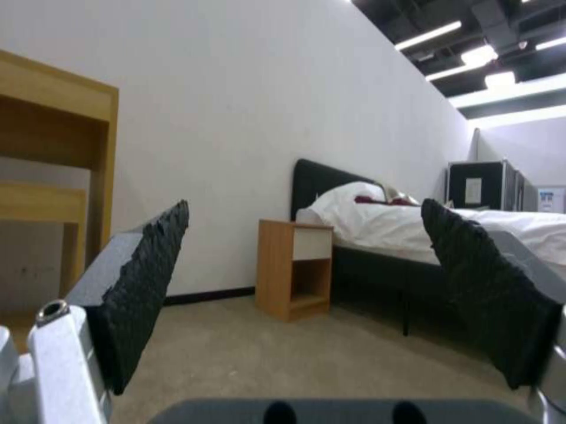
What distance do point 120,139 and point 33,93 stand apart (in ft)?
1.932

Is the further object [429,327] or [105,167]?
[429,327]

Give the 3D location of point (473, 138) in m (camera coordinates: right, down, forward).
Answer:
(3.366, -0.974, 5.047)

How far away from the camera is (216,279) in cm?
193.8

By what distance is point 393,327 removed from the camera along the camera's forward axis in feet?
5.711

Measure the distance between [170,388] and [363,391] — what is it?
686 millimetres

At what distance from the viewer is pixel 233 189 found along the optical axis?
6.550 ft

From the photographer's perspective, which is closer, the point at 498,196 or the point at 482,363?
the point at 482,363

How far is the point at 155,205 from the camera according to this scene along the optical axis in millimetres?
1658

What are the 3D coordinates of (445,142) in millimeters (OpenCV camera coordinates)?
(2415, -766, 4248)

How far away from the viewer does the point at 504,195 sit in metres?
3.947

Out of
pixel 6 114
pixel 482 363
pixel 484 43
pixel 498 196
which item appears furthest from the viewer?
pixel 484 43

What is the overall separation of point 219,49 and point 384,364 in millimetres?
1694

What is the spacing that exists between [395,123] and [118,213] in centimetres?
290.2

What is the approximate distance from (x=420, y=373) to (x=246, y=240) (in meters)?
1.268

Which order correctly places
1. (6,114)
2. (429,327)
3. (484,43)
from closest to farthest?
(6,114) < (429,327) < (484,43)

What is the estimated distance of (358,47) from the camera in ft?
9.196

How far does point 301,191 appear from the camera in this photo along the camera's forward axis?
7.776ft

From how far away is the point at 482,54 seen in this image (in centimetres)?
578.3

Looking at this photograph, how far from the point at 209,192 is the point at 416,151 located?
2.862 metres

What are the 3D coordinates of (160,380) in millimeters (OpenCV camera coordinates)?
(-432, 448, 1005)

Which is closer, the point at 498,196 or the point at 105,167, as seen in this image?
the point at 105,167

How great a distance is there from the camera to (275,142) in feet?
7.263
